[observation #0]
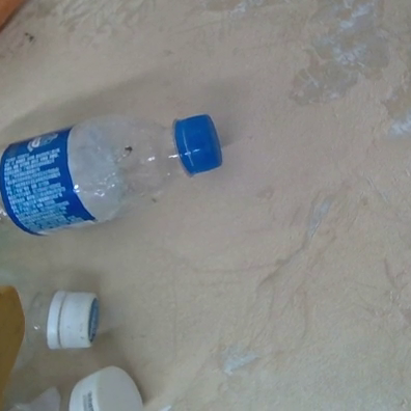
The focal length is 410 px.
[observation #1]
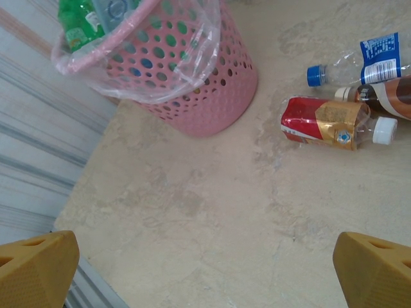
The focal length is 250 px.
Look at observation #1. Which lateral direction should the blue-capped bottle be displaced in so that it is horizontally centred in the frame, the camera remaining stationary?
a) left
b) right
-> a
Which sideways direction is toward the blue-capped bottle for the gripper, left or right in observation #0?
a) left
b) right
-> a
